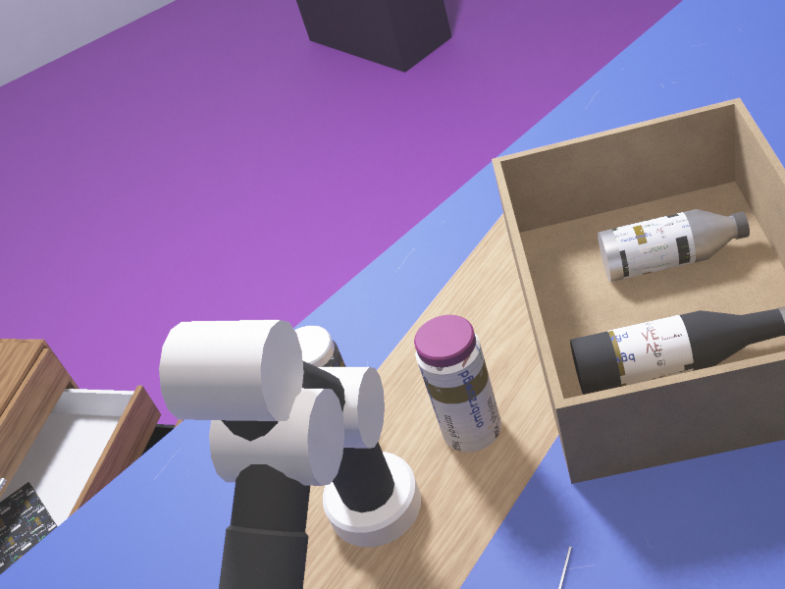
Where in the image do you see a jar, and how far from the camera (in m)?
(457, 383), 0.952 m

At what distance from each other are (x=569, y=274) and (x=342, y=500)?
0.407 m

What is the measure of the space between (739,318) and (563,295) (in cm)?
21.8

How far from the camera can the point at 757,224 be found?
1.166m

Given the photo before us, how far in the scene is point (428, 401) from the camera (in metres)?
1.098

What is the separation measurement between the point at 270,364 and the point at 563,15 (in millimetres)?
2976

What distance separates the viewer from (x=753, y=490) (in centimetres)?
92.3

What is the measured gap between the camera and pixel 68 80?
399.0 cm

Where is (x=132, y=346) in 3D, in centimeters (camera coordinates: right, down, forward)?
(-71.9, 14.3, 270.6)

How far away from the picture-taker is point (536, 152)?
3.863ft

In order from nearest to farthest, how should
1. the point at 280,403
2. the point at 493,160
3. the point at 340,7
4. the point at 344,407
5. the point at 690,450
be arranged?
the point at 280,403
the point at 344,407
the point at 690,450
the point at 493,160
the point at 340,7

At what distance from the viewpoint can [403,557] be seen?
96.4cm

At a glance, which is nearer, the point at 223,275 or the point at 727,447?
the point at 727,447

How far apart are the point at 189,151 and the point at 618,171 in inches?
94.28

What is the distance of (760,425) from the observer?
3.068 ft

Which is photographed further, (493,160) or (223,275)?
(223,275)

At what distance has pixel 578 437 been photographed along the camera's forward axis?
927mm

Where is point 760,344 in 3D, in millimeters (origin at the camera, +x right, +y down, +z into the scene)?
(392, 53, 1039)
